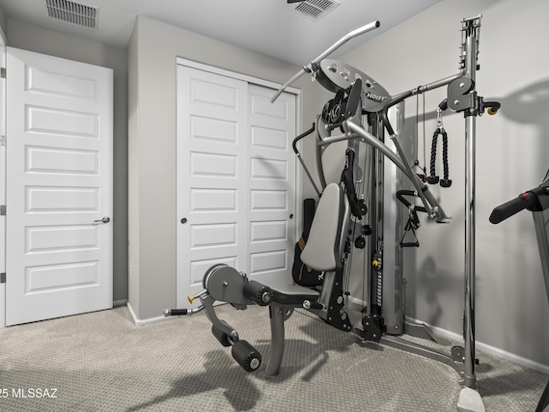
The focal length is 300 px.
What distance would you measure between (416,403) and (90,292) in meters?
2.89

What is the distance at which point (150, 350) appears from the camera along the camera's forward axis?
2172 mm

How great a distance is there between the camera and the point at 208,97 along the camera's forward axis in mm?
3041

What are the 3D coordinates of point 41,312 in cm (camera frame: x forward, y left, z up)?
(274, 209, -96)

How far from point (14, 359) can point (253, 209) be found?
2237 mm

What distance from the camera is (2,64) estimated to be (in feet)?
8.51

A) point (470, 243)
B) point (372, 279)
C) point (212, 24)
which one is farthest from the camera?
point (212, 24)

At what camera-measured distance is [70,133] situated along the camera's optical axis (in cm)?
285

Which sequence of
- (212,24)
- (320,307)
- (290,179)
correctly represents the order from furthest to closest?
(290,179) → (212,24) → (320,307)

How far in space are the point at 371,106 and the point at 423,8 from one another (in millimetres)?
1205

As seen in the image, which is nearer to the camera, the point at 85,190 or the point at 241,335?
the point at 241,335

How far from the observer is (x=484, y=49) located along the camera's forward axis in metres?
2.12

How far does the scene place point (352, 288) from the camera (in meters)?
3.31

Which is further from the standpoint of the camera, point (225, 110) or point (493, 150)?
point (225, 110)

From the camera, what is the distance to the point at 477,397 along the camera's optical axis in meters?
1.49

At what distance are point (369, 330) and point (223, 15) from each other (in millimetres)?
2884

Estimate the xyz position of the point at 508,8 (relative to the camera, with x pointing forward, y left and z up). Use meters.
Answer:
(1.99, -1.61, 1.35)

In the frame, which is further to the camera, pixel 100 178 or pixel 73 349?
pixel 100 178

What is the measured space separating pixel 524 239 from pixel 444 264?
0.58 metres

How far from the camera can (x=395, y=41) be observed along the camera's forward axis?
2769 millimetres

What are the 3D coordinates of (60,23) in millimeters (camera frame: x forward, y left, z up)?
(2755, 1944, 1658)

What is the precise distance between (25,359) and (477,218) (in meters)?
3.31

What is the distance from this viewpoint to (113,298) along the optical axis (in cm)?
315
